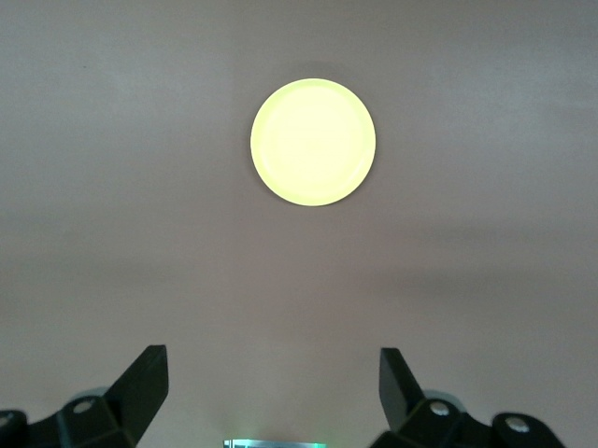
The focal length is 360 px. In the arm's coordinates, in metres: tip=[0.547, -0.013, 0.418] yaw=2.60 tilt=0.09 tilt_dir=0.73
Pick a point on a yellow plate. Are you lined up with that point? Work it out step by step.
Yellow plate: at (312, 131)
Where the gripper would land: (299, 209)
Gap right in the image ≈ 0.022 m
Gap up in the image ≈ 0.121 m
Image right, in the arm's axes = (cos(yaw), sin(yaw)) = (cos(2.60), sin(2.60)) = (-0.857, 0.516)
Image up, in the arm's axes = (-sin(yaw), cos(yaw)) = (-0.516, -0.857)
Move = gap right × image right + gap up × image up = 0.022 × (-0.857, 0.516) + 0.121 × (-0.516, -0.857) = (-0.081, -0.092) m
Goal = tip + move = (0.547, -0.013) + (-0.081, -0.092) = (0.466, -0.105) m
Length of the move = √((-0.081)² + (-0.092)²) = 0.123 m
Lined up (within 0.02 m)? 0.123 ≥ 0.02, so no
